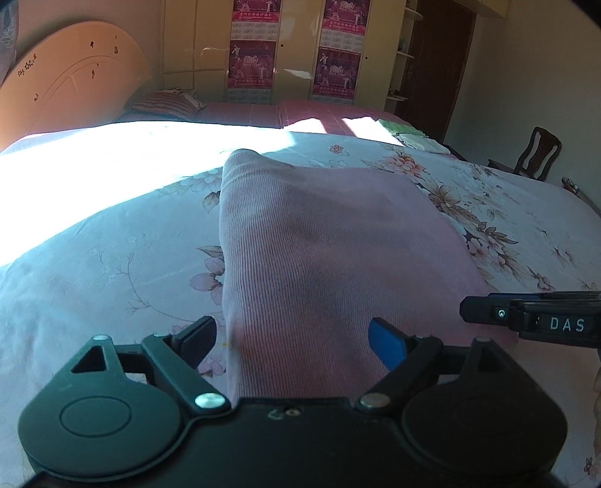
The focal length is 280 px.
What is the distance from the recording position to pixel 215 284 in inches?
8.63

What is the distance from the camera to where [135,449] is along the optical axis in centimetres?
3.9

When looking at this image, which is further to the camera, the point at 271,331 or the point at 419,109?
the point at 419,109

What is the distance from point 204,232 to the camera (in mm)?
263

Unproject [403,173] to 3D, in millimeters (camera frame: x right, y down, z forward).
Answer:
(181, -134, 424)

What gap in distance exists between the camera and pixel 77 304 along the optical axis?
0.178 meters

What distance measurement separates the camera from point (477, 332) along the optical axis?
0.186 m

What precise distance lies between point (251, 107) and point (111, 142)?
59.85 inches

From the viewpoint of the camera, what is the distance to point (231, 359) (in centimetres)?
14.3

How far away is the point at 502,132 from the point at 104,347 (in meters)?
3.404

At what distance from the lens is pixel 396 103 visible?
263.7 cm

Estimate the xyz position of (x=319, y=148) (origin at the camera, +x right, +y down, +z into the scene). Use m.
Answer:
(0.042, -0.178, 0.446)

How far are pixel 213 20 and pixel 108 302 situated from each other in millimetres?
2445

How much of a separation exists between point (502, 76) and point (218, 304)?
3502 millimetres

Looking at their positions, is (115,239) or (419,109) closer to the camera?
(115,239)

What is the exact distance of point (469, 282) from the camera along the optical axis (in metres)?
0.205

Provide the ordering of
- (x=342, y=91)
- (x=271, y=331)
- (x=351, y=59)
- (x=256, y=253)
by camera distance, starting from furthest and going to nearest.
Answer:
(x=342, y=91), (x=351, y=59), (x=256, y=253), (x=271, y=331)

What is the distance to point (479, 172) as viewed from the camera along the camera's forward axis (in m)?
0.498

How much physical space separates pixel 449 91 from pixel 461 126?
0.487m

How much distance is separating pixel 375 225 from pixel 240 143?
0.288m

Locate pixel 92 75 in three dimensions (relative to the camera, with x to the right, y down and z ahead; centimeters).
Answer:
(-95.2, -84.9, 85.1)

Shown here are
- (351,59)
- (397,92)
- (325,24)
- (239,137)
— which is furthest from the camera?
(397,92)

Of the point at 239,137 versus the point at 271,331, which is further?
the point at 239,137
